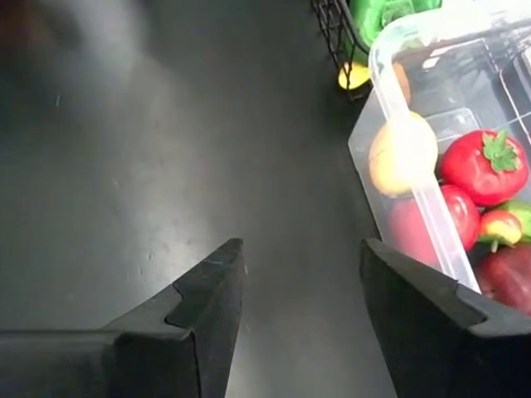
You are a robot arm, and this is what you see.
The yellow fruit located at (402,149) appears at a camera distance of 8.3 inches.
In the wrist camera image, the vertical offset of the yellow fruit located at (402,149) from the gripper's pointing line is 0.3 inches up.
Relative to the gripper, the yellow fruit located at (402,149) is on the right.
